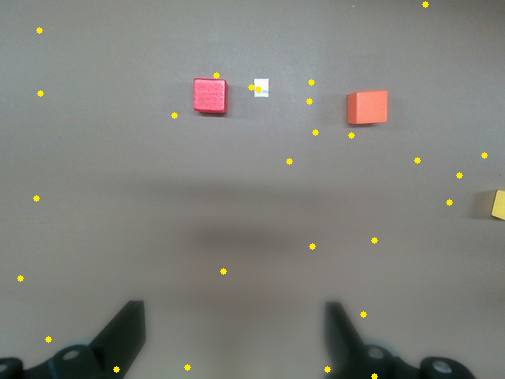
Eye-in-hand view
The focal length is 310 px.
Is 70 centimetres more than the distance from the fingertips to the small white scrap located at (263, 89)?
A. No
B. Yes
B. Yes
